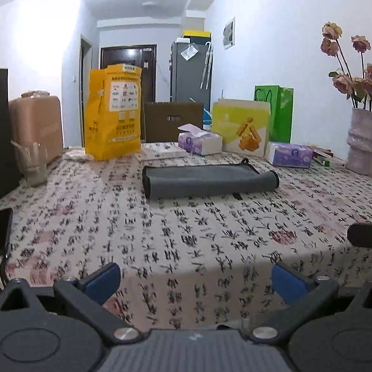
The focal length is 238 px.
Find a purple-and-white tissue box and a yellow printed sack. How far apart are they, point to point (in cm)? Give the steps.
Purple-and-white tissue box: pixel (199, 142), depth ≈ 76.0 cm
Yellow printed sack: pixel (113, 113), depth ≈ 66.1 cm
Offset in the image plane ≈ 27.5 cm
Depth offset = 76.0 - 66.1 = 9.9 cm
Total distance = sqrt(offset in the image plane^2 + depth offset^2) = sqrt(27.5^2 + 9.9^2) = 29.2 cm
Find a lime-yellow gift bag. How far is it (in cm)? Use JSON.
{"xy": [242, 126], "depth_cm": 79.5}
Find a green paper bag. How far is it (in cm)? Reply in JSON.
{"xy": [277, 111], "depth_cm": 79.7}
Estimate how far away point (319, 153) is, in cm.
82.9
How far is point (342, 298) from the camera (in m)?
0.078
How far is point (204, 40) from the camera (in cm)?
285.1
